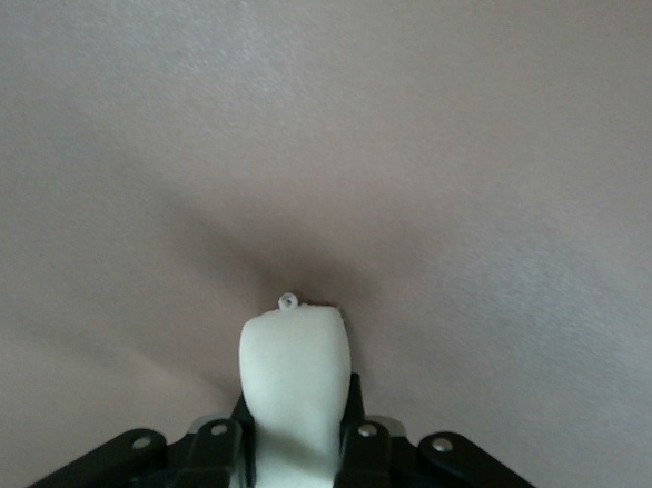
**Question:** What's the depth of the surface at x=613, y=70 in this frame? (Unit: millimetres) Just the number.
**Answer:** 138

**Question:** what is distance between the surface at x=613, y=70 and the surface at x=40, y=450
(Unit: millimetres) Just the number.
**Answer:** 248

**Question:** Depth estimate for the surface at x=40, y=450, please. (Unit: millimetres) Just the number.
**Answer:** 167

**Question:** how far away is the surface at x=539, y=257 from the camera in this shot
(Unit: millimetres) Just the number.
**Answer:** 151

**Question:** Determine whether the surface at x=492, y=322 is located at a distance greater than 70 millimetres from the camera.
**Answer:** yes

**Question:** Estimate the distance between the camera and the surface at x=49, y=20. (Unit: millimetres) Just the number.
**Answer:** 135

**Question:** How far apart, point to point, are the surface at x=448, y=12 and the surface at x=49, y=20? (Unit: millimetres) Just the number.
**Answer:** 124

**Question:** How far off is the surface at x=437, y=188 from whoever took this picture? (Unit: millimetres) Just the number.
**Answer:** 146

